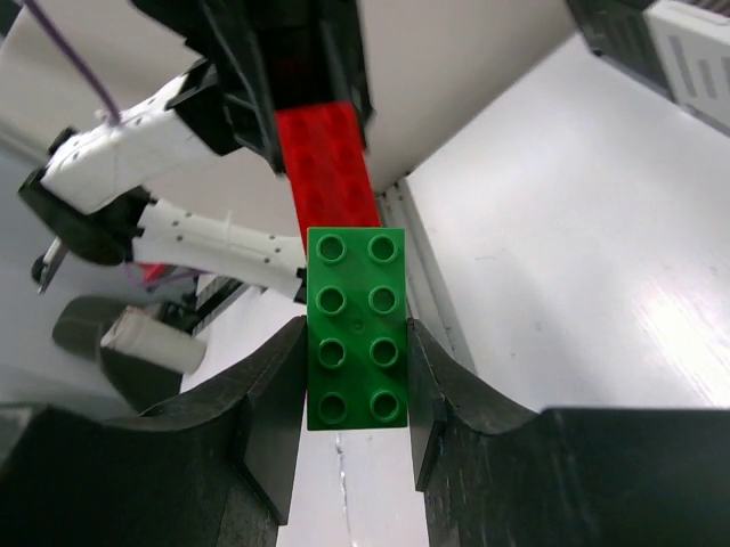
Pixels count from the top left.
Please report how much more distance separates the camera from the surface at column 689, row 372 than from the green brick at pixel column 356, row 328.
22 centimetres
Please report how much more distance separates the camera from the surface at column 261, row 295 than from the surface at column 322, row 335.
80 centimetres
Please report how much more distance separates the camera from the surface at column 140, row 332 than from the surface at column 633, row 274.
47 centimetres
